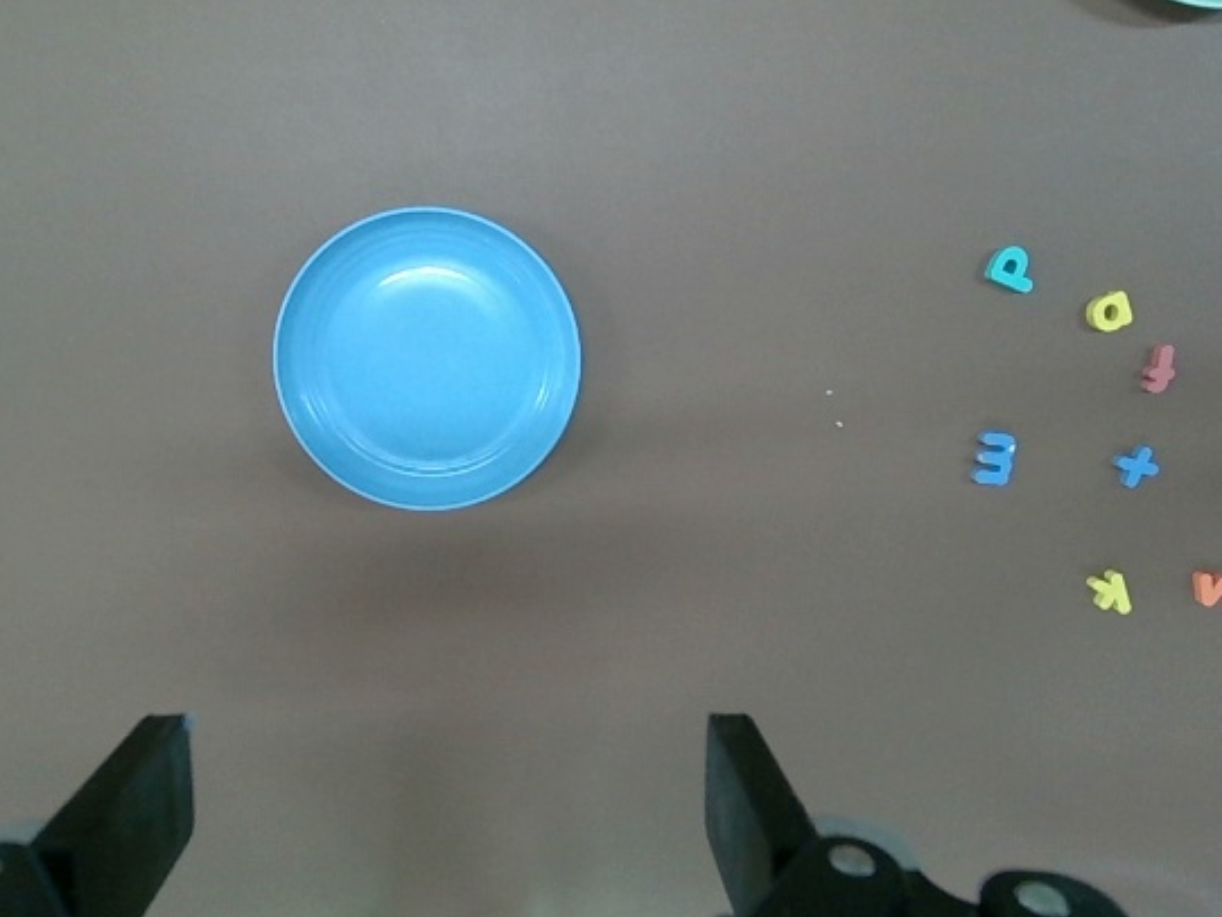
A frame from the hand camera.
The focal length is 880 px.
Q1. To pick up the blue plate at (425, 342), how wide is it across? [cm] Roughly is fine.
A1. 20 centimeters

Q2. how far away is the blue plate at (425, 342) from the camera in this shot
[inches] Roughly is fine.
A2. 23 inches

